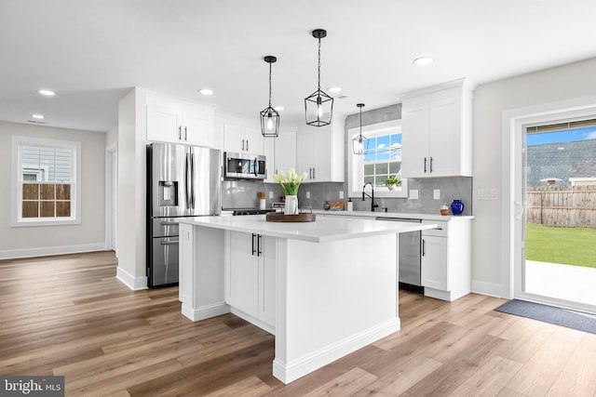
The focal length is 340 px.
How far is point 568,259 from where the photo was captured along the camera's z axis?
3482 millimetres

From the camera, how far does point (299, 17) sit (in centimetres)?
251

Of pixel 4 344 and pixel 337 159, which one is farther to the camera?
pixel 337 159

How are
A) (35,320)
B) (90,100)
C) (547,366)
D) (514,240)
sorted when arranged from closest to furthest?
(547,366) → (35,320) → (514,240) → (90,100)

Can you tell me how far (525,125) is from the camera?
3754 mm

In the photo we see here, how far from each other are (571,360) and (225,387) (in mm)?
2346

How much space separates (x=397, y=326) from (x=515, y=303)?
1.62 metres

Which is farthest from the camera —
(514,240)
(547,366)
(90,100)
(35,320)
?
(90,100)

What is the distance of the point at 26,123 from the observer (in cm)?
621

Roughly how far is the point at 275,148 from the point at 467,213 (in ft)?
10.9

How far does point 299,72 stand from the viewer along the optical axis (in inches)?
143

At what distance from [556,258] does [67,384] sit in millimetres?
4350

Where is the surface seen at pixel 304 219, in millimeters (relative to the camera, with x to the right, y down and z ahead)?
(56, 171, 2746)

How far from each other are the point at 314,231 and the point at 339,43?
1.76 meters

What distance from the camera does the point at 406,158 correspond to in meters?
4.39

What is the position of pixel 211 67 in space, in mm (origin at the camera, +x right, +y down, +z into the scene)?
(-877, -1337, 3506)

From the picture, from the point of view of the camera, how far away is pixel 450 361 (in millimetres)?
2367

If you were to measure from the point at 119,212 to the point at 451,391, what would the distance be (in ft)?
14.6

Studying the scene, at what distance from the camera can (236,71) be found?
3.61 m

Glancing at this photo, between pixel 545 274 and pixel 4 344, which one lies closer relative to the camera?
pixel 4 344

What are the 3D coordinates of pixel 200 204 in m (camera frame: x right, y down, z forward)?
(-1.30, 0.07, 4.61)

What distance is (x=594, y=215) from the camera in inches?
131

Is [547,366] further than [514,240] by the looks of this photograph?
No
